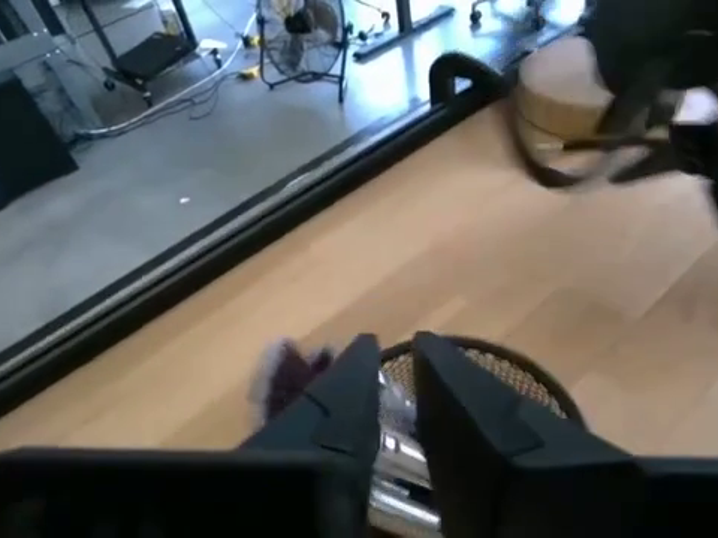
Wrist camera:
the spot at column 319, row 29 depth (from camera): 2.67 m
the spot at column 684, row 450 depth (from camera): 0.24 m
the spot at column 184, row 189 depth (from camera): 2.34 m
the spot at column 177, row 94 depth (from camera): 3.11 m
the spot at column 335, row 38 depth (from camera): 2.70 m
